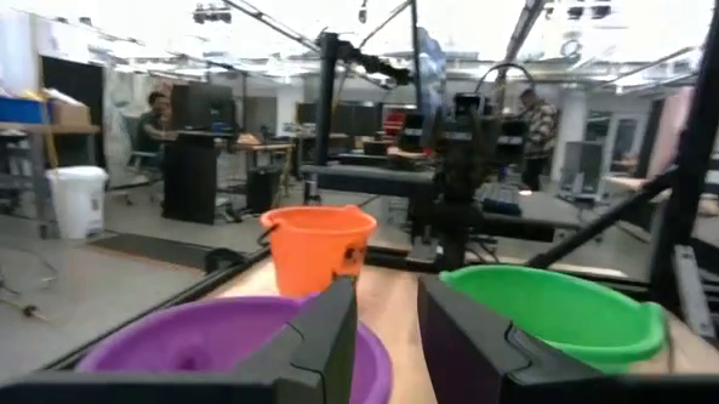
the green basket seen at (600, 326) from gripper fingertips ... 0.34 m
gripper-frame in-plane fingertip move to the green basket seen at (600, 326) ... 0.22 m to the right and 0.16 m down
